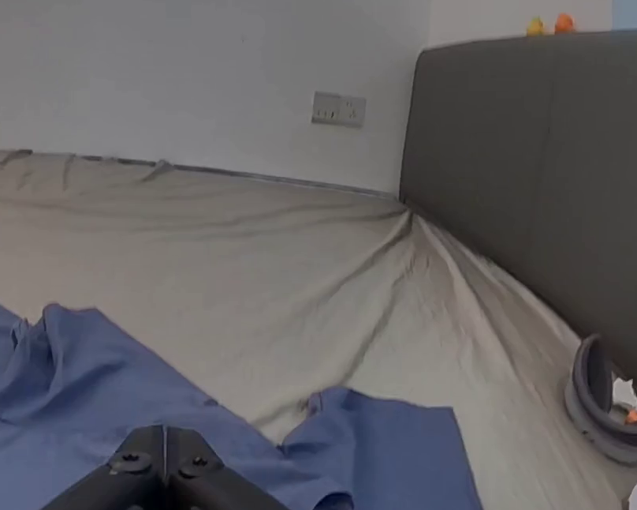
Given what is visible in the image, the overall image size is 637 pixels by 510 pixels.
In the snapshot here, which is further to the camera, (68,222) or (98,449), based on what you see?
(68,222)

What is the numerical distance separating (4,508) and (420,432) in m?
0.364

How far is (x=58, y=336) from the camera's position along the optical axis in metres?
0.415

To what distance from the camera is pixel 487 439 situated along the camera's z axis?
0.435m

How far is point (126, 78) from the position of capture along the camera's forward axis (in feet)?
4.143

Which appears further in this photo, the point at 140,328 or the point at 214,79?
the point at 214,79

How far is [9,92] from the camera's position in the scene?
117.5cm

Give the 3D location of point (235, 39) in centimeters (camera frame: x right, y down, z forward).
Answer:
(-22.8, -68.1, 129.7)

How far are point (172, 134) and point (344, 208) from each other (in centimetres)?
61.3

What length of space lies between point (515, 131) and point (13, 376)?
985mm

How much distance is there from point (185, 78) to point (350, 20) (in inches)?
22.60

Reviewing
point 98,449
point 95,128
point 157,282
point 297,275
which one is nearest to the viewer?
point 98,449

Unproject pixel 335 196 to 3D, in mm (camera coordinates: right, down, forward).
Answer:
(54, -174, 1358)

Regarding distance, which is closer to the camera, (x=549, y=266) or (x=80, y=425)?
(x=80, y=425)

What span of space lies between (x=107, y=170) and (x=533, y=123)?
1100mm

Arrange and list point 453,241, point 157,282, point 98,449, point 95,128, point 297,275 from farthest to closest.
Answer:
point 95,128
point 453,241
point 297,275
point 157,282
point 98,449

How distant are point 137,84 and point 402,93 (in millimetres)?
878

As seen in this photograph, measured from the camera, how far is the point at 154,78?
128.5 cm

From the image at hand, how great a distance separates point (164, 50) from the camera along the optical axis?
1260 millimetres

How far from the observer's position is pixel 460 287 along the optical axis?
2.658ft

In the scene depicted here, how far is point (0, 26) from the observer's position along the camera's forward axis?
108.6cm

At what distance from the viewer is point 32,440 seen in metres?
0.288

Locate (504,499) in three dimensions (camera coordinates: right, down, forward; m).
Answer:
(0.186, 0.213, 0.360)
